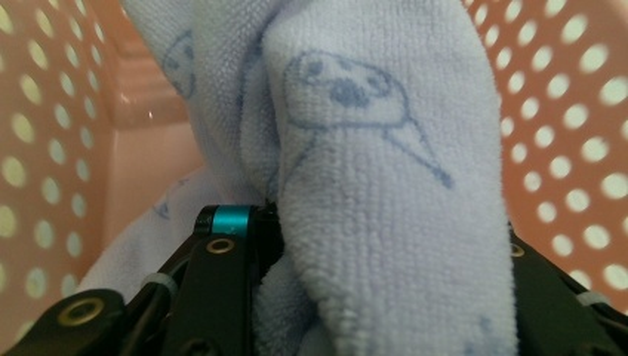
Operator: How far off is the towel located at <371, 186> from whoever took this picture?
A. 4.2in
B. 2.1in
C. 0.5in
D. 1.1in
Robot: B.
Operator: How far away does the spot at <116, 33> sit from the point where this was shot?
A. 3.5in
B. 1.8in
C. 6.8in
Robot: C.
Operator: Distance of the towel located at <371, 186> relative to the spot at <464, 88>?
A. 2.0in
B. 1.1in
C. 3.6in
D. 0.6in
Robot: B.
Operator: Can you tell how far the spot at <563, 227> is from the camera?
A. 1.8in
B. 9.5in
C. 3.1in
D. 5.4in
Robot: D.
